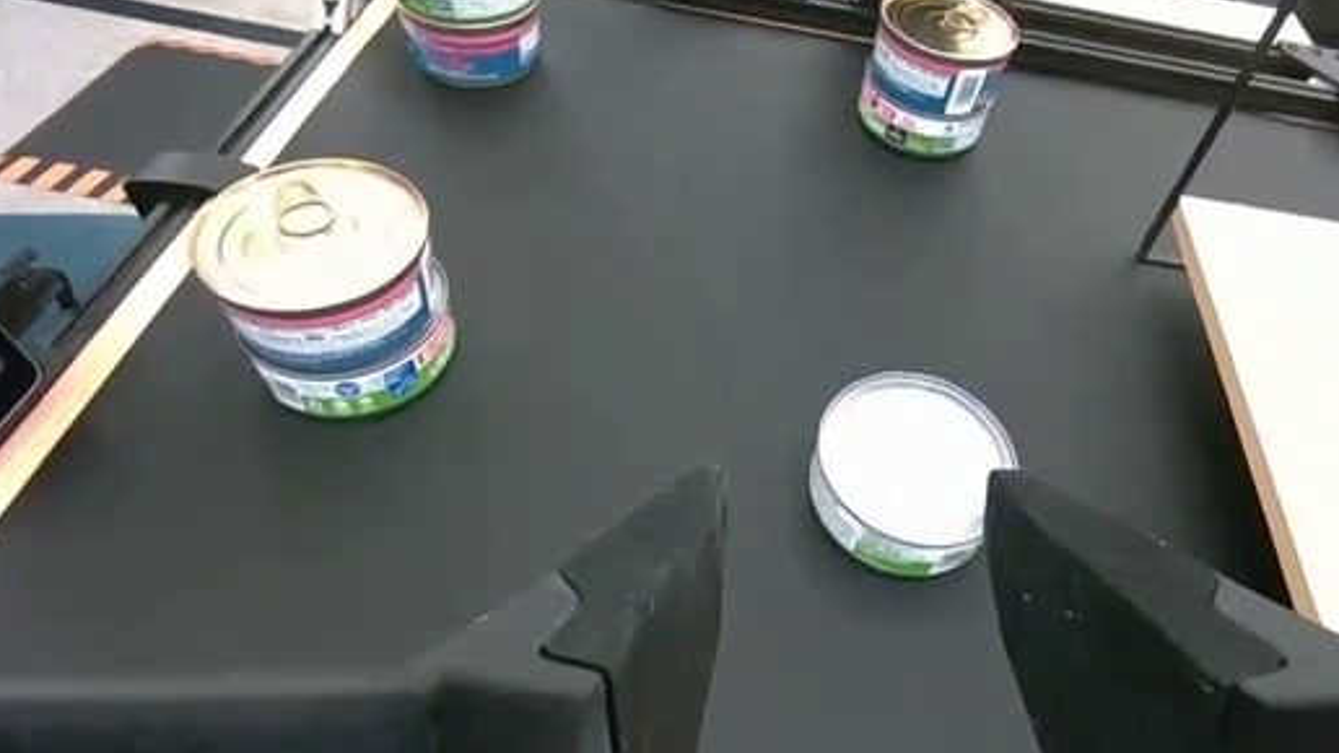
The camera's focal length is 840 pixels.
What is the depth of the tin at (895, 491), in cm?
37.5
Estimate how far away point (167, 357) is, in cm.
36.7
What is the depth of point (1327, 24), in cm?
216.4
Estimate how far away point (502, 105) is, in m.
0.510
